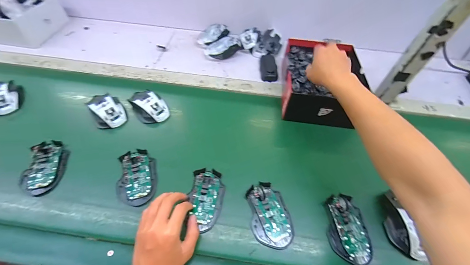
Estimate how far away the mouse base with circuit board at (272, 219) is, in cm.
39.2
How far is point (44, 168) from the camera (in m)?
0.42
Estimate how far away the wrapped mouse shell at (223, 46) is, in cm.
69.0
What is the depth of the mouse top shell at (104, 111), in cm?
51.5
